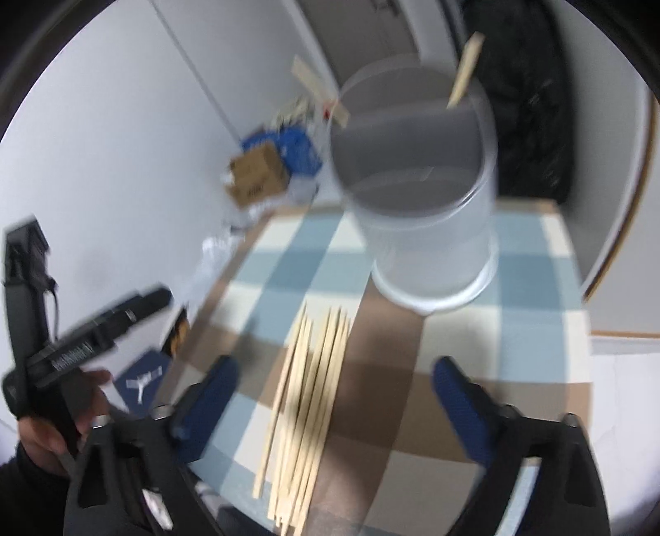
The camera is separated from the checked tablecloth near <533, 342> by 14.7cm.
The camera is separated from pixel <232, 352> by 24.7cm.
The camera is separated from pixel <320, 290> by 25.8cm.
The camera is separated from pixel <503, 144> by 28.0cm.
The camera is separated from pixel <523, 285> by 17.6cm.
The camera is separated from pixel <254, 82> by 110.2cm.
